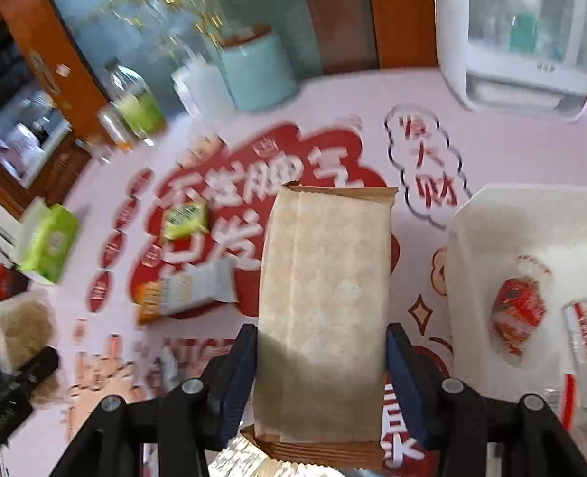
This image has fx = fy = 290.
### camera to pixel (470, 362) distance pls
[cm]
Pixel (470, 362) sits about 13.3 cm away.

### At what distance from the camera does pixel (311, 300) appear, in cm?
About 11.2 cm.

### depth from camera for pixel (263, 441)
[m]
That's 0.098 m.

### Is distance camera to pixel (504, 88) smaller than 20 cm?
no

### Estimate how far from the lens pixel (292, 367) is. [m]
0.105 m, roughly.

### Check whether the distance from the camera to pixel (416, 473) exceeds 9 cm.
yes

